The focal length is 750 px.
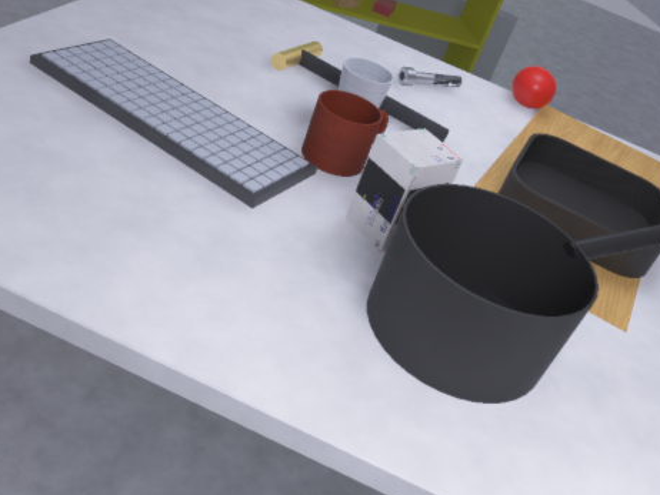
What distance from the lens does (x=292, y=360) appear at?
673mm

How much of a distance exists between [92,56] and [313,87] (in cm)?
32.7

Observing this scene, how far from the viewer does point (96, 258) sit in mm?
701

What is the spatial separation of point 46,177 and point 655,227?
642mm

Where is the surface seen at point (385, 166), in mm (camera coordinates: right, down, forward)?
(60, -89, 814)

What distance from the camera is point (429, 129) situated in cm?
110.6

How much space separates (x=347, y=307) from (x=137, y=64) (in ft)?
1.534

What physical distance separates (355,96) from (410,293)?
1.262ft

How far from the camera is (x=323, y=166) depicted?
0.945 metres

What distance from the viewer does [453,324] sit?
2.143 ft

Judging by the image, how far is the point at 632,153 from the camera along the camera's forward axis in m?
1.329

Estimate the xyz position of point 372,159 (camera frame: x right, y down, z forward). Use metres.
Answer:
(0.047, -0.098, 0.827)

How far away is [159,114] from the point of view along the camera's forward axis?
0.904 meters

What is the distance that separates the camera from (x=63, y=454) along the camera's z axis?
1238 mm

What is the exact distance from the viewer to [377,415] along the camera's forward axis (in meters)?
0.651

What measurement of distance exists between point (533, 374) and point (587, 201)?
49.1 cm

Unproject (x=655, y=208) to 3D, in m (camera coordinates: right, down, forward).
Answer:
(0.486, -0.058, 1.102)

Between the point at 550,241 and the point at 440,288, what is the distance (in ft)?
0.639
